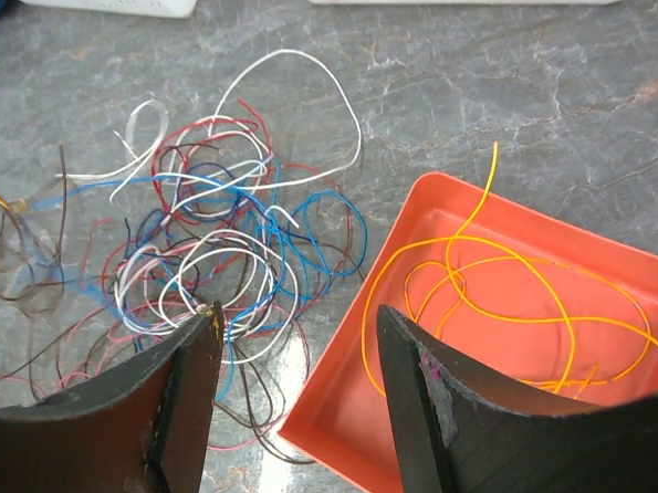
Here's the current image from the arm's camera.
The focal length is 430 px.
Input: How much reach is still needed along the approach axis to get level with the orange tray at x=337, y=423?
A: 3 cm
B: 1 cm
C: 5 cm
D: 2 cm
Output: A
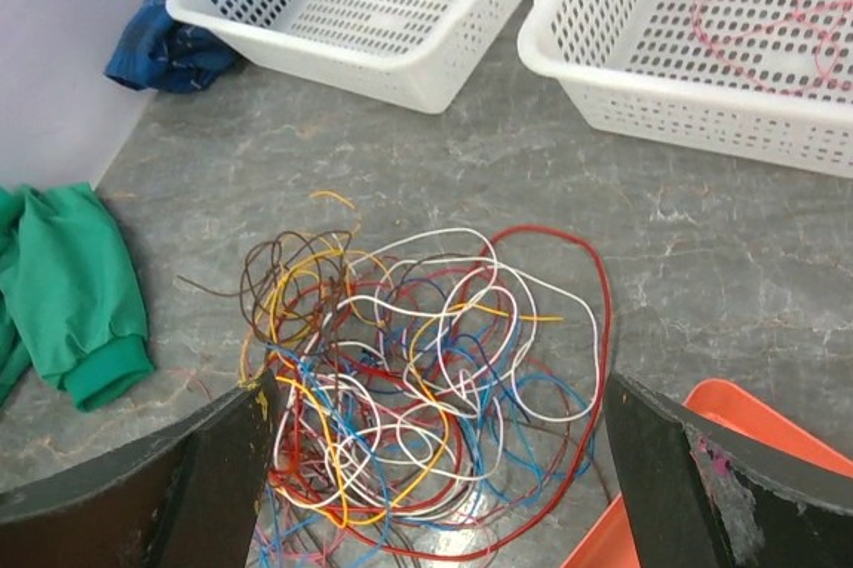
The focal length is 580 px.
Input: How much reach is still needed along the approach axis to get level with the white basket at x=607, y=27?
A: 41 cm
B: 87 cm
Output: A
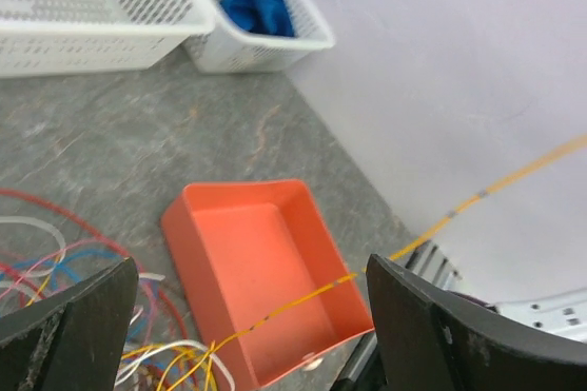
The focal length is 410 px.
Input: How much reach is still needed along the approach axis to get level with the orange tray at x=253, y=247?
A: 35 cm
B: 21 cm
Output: B
